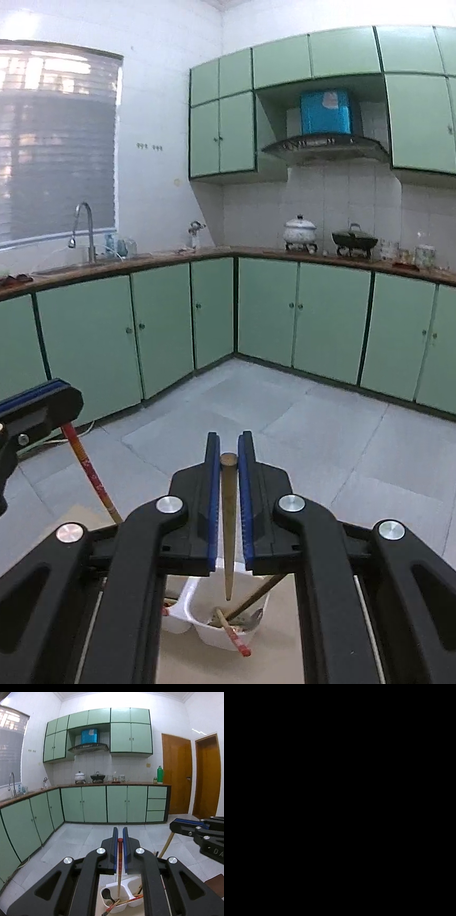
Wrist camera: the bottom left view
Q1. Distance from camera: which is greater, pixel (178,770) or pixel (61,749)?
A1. pixel (178,770)

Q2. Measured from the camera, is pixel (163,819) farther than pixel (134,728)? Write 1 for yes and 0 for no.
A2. 1

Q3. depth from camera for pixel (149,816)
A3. 6.3 ft

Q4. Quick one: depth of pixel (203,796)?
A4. 6.4 ft

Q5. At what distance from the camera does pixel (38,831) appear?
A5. 4.0 ft

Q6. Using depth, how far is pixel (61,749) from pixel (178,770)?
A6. 8.9 ft

